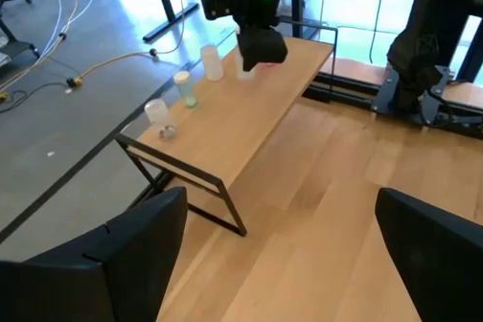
Does the end effector need a leftward or rightward shift to align with the small bottle at (183, 76)?

For alignment with the small bottle at (183, 76), the direction of travel is left.

Distance from the jaw tips to the small bottle at (183, 76) along the approach axis, in mm?

Looking down the gripper's axis, the fingertips are behind the small bottle at (183, 76) by 428 mm.

